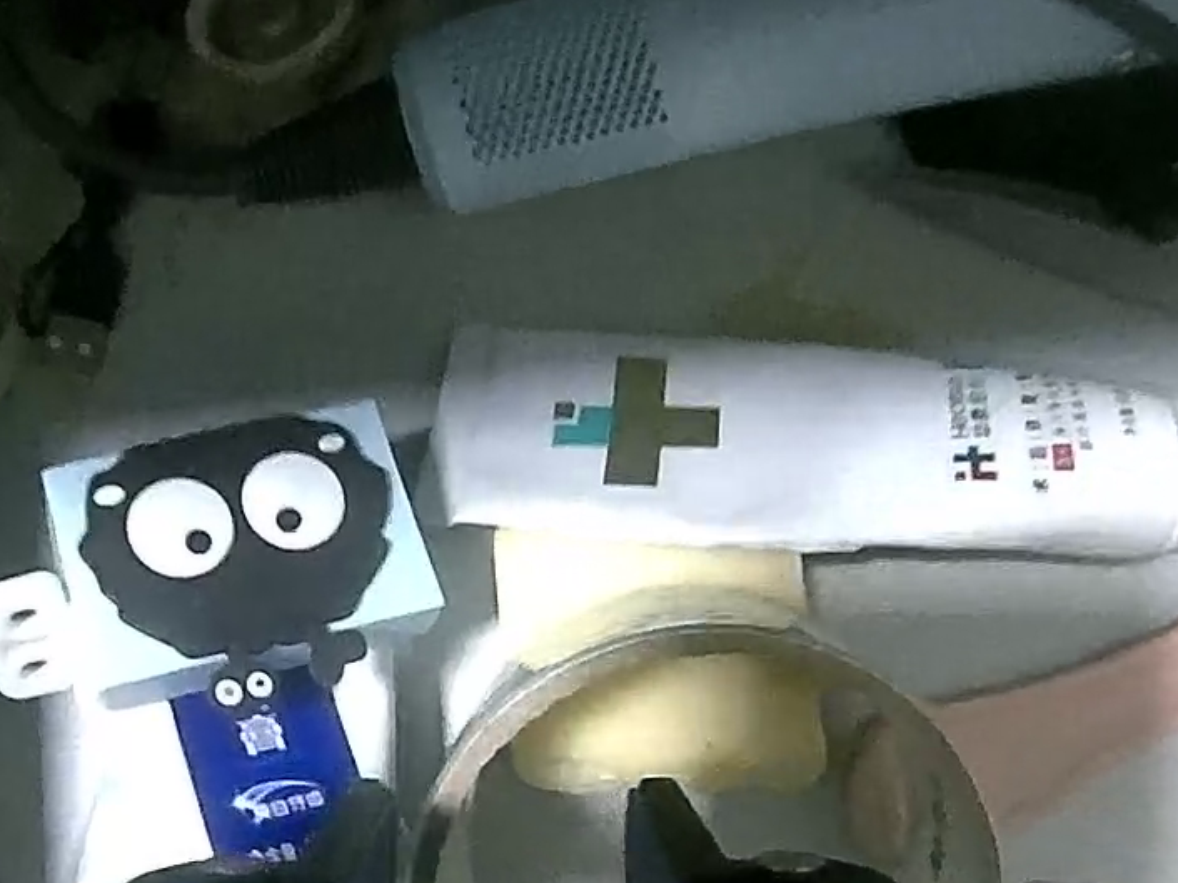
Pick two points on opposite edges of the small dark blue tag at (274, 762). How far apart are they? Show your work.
Real span ≈ 2.6 cm
Edges: (192, 787), (347, 741)
Span in pixels = √((347 − 192)² + (787 − 741)²) = 162 px
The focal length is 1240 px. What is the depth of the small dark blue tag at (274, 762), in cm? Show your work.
Distance from the camera = focal length × real span ÷ span in pixels = 1240 × 2.6 ÷ 162 = 19.9 cm
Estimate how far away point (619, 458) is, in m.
0.220
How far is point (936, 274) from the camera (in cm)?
23.8
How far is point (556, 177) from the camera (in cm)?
22.8
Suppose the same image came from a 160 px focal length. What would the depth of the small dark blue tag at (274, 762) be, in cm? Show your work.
Distance from the camera = focal length × real span ÷ span in pixels = 160 × 2.6 ÷ 162 = 2.6 cm
